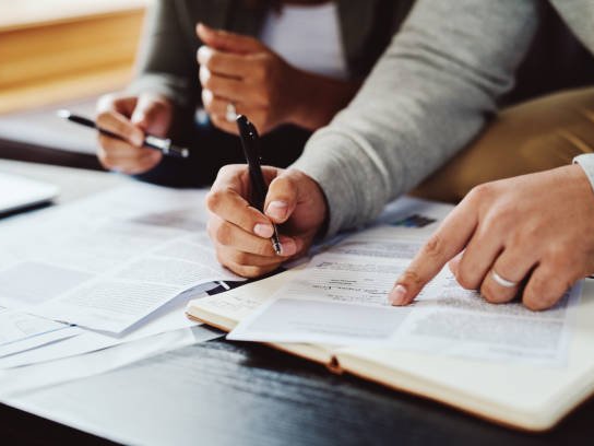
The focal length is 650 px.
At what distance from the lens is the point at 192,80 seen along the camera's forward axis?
4.07 feet

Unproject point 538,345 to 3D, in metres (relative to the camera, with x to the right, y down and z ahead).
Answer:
(0.17, 0.09, 0.46)

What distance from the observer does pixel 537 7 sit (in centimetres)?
88

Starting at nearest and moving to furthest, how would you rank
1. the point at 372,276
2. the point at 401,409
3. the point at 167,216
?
the point at 401,409 → the point at 372,276 → the point at 167,216

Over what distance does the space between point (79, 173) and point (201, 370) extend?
2.55 ft

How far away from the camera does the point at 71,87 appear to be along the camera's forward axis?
2.47 m

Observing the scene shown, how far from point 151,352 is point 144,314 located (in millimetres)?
56

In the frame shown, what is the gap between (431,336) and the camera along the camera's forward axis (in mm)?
482

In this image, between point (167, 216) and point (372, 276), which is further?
point (167, 216)

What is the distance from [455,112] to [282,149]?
0.24 meters

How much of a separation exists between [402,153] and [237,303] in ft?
1.06

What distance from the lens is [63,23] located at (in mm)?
2645

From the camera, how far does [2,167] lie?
46.5 inches

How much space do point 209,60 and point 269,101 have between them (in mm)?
99

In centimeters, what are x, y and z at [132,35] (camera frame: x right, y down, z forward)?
(-77, -88, 305)

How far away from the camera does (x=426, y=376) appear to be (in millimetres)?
434

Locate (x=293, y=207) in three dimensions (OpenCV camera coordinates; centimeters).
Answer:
(0, -2, 64)

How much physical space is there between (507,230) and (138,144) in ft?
1.91

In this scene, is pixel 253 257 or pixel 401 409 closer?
pixel 401 409

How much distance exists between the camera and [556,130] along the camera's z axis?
893 millimetres

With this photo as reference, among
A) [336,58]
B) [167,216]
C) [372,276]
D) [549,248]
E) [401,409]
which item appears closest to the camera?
[401,409]

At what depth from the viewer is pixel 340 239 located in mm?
745

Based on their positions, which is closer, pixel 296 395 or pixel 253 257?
pixel 296 395
